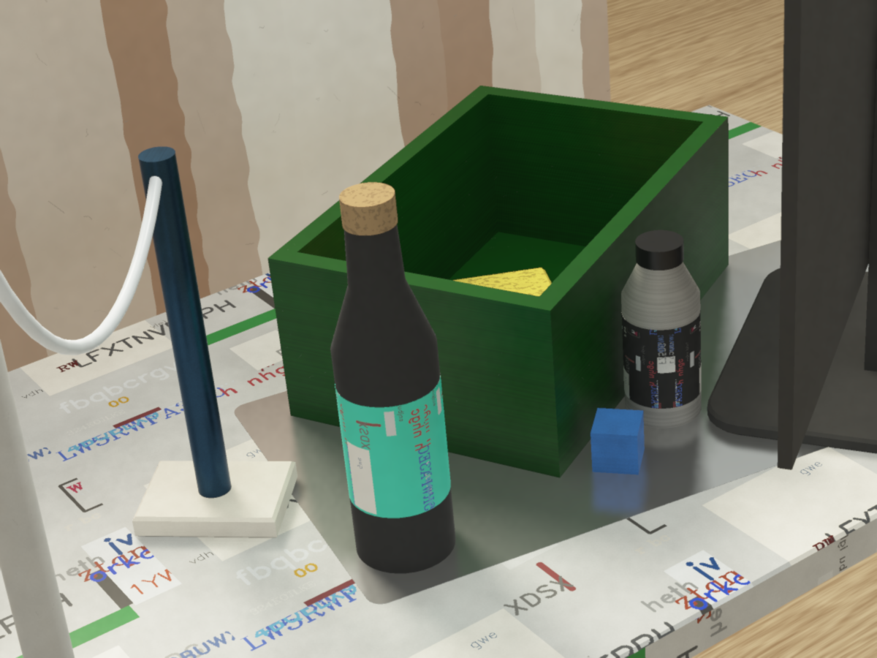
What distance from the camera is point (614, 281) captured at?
3.748 feet

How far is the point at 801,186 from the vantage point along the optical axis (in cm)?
88.6

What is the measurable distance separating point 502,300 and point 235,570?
0.741 ft

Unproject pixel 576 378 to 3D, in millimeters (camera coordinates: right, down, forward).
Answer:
(86, 31, 1113)

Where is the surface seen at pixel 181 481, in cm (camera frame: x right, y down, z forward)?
(-16.1, 9.5, 112.2)

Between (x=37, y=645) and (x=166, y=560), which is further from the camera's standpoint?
(x=166, y=560)

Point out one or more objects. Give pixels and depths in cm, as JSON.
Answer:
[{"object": "bottle", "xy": [661, 333], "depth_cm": 112.2}]

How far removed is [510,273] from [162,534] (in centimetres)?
32.0

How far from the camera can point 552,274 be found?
4.411 feet

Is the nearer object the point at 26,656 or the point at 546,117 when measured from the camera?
the point at 26,656

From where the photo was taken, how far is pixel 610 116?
131.3 cm

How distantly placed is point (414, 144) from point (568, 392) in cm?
26.6

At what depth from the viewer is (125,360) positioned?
1.291 meters

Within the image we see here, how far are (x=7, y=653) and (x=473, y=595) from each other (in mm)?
266

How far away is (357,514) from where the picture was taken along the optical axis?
3.416ft

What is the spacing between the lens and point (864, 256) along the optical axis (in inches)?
44.56

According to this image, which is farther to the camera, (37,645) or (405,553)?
(405,553)

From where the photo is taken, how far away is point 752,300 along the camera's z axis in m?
1.291
